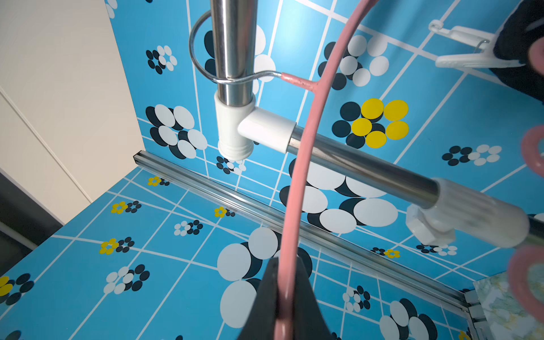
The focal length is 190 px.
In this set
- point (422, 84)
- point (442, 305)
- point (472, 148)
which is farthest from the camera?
point (442, 305)

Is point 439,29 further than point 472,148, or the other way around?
point 472,148

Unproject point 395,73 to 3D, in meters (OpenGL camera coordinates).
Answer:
(0.160, 0.113, -0.267)

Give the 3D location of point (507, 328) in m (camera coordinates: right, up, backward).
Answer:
(0.448, -0.317, -0.378)

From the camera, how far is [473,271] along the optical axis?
0.444 meters

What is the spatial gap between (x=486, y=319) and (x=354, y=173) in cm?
60.7

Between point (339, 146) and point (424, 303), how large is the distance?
1.950 ft

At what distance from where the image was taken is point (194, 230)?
47.5cm

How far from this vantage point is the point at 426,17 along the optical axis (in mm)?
225

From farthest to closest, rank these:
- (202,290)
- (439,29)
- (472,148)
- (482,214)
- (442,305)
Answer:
(442,305) > (202,290) > (472,148) > (439,29) > (482,214)

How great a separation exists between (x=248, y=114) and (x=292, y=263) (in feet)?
0.293

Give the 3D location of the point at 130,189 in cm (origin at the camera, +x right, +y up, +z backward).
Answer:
(-40.5, -7.3, -50.9)

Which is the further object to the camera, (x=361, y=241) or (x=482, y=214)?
(x=361, y=241)

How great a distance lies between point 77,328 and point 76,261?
11.8 cm

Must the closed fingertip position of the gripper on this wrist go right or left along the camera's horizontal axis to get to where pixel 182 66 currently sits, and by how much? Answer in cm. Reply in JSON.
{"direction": "left", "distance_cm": 19.2}

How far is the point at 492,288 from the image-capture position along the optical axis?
16.57 inches

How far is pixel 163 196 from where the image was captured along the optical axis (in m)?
0.515

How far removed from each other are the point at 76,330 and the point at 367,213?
585mm

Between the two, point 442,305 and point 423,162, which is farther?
point 442,305

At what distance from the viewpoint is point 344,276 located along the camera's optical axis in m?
0.484

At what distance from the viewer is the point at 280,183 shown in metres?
0.470

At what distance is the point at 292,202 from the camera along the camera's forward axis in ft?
0.252

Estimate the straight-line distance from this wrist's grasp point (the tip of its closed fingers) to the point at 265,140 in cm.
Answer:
7.3

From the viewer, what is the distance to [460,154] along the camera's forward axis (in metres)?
0.303

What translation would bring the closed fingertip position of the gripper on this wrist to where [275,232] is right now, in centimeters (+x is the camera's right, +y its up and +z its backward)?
(-1.5, -13.6, -42.9)

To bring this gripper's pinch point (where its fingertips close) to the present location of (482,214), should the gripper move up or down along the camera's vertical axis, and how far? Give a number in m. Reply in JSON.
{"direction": "up", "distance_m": 0.020}

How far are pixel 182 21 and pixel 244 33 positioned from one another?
315 millimetres
